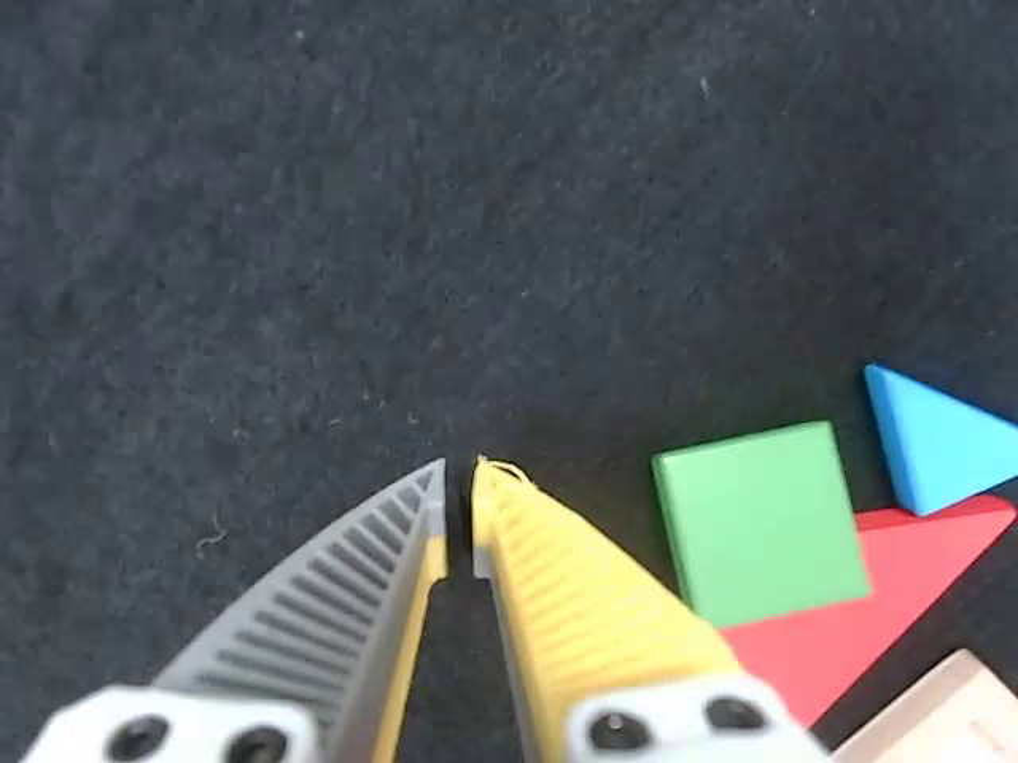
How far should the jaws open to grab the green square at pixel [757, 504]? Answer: ~3.5 cm
